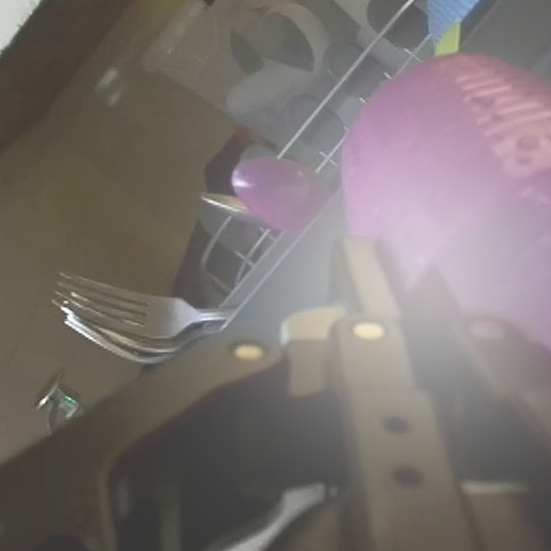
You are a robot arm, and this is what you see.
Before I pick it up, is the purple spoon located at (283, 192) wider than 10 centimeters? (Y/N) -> N
